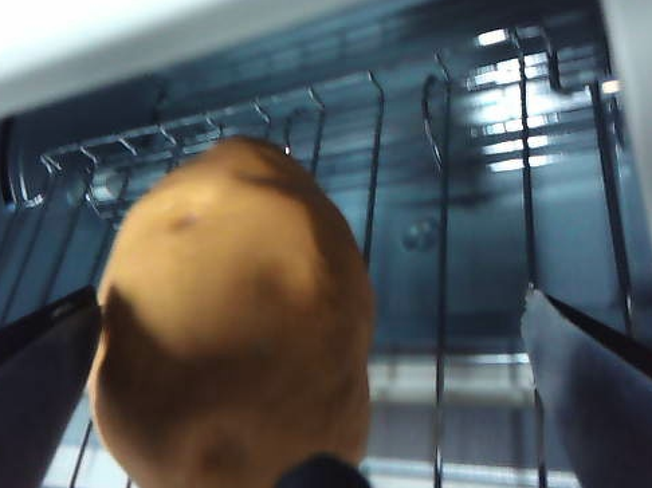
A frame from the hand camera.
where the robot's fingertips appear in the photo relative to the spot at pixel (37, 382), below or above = above
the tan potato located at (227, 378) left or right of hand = left
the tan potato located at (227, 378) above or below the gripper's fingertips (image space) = below
